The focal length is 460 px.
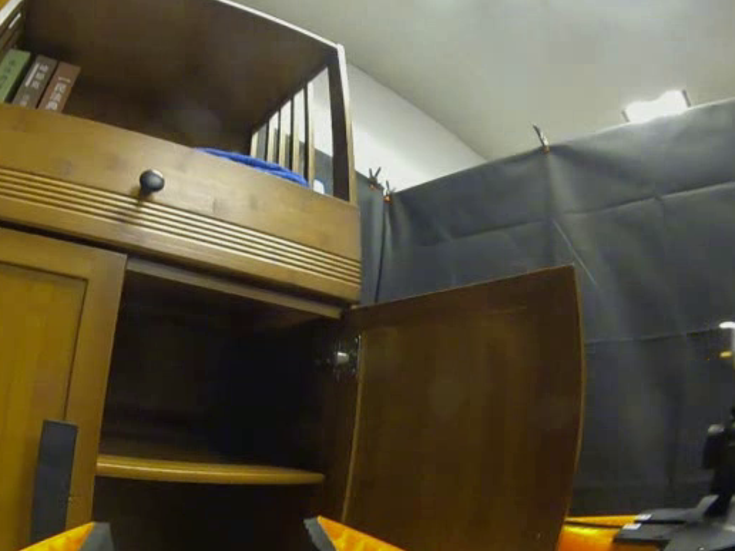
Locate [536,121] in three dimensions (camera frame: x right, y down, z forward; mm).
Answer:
(1176, -1098, 2696)

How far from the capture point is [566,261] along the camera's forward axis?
3.732ft

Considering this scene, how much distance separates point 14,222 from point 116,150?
142 mm

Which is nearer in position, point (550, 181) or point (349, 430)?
point (349, 430)

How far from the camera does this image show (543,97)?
2443 mm

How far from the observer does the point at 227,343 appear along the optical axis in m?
0.778

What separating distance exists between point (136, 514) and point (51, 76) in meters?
0.894

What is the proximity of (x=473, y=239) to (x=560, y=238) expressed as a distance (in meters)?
0.288

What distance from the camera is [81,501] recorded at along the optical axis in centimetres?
29.8

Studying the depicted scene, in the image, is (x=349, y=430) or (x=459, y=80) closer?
(x=349, y=430)

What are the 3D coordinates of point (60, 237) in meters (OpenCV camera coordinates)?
(-0.279, -0.046, 0.350)

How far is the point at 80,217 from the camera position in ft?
1.178

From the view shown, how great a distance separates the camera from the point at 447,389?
429 mm

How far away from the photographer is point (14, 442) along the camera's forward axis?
274mm

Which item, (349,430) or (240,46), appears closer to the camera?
(349,430)

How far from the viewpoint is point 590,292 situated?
1057 mm

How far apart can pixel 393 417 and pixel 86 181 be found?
0.417m
